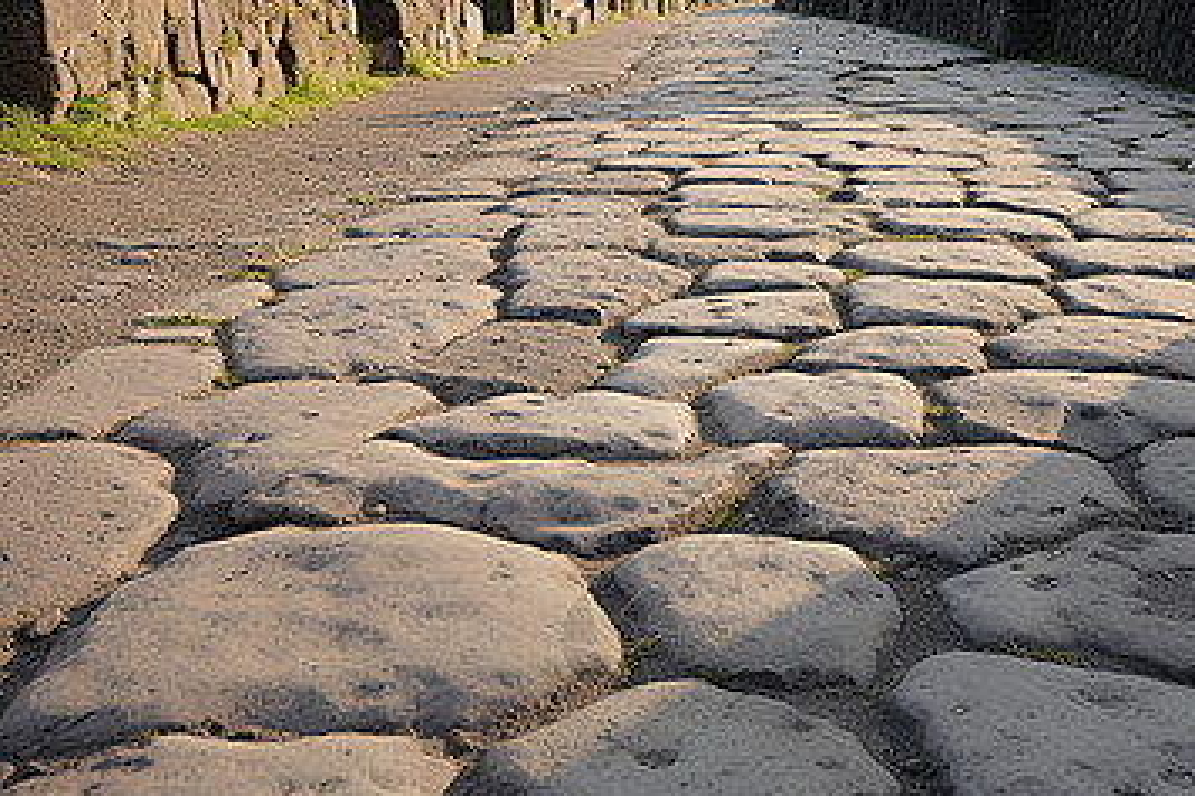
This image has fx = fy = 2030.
> Longest side of the large flat paving stone @ (515, 495) — how long, in cm? Number only.
68
